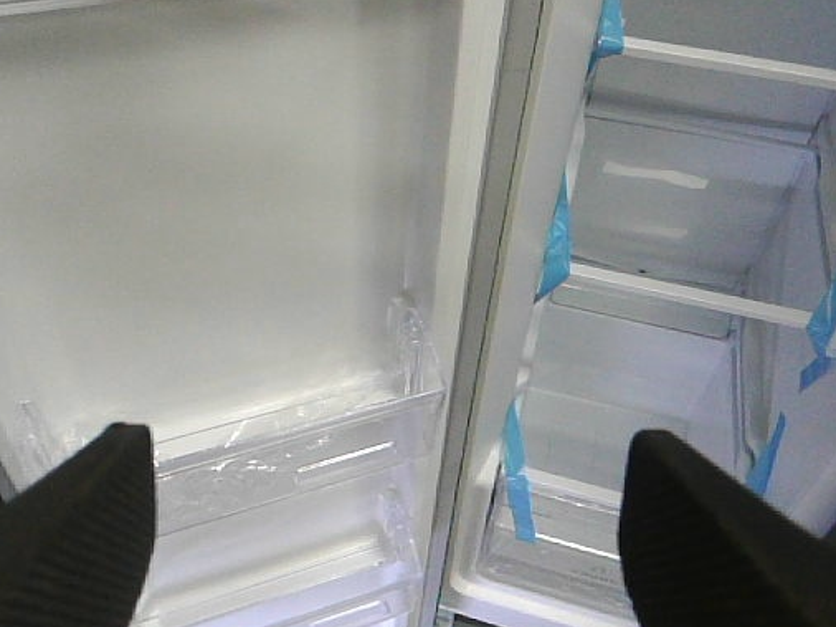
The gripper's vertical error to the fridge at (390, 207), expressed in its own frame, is 0.08 metres down.
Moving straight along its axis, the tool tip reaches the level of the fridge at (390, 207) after 0.42 metres.
